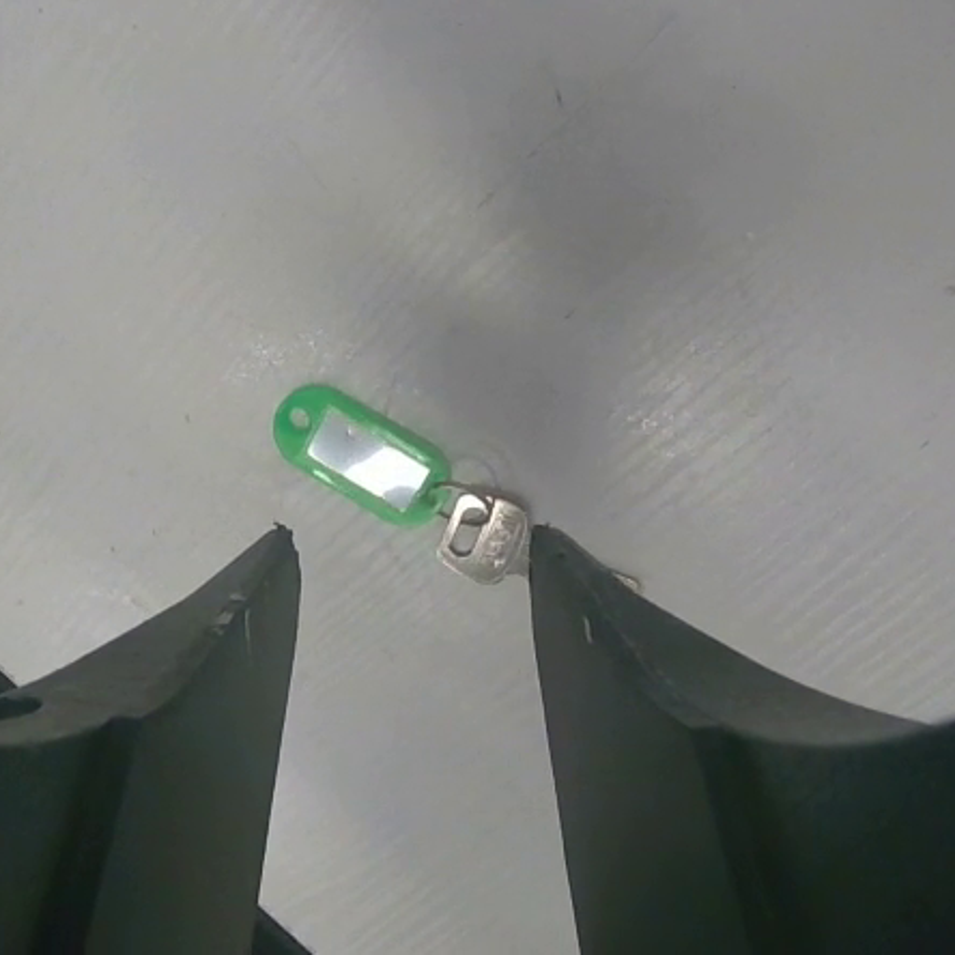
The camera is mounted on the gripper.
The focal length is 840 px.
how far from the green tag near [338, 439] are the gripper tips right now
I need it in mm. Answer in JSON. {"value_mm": 72}
